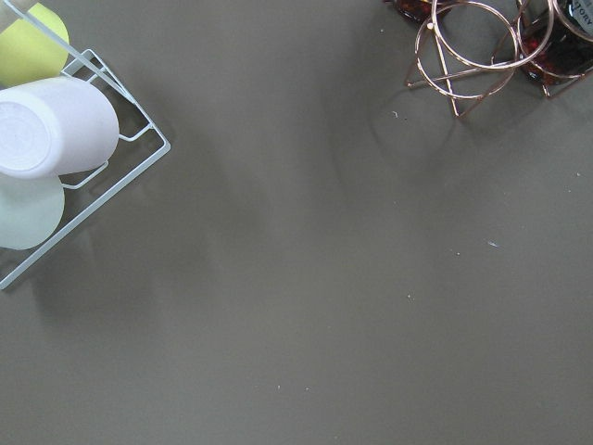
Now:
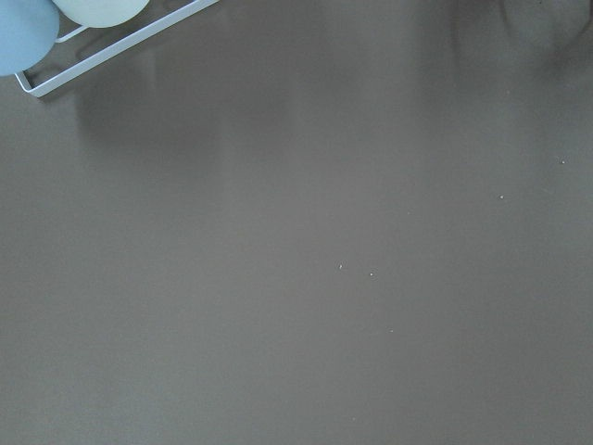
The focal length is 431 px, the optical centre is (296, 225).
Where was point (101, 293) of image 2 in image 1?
out of view
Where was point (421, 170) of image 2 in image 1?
[331, 286]
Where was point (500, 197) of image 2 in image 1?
[408, 296]
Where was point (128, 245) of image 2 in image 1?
[93, 401]
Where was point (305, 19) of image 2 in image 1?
[207, 178]
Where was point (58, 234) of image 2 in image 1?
[35, 402]
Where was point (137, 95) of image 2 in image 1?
[81, 271]
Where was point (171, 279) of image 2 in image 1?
[135, 425]
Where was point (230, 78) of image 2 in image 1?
[154, 241]
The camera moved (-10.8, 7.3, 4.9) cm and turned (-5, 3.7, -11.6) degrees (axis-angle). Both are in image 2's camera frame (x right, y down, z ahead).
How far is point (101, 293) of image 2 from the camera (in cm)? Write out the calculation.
In image 1: out of view, so can't triangulate
Depth ≈ 36.5 cm
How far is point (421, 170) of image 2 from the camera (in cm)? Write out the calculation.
In image 1: (331, 286)
Lens distortion: small
With the camera's turn undone = (331, 286) rotated by (5, -3.7, 11.6) degrees = (294, 251)
Parallax in x = 294 - 421 = -127 px
Pixels from centre = 294 - 296 = -2 px
Depth = (focal length · move right - pixels from centre · move ahead) / parallax = (431 · (-10.8) - (-2) · 4.9) / (-127) = (-4654.8 - (-9.8)) / (-127) = -4645 / (-127) = 36.6 cm
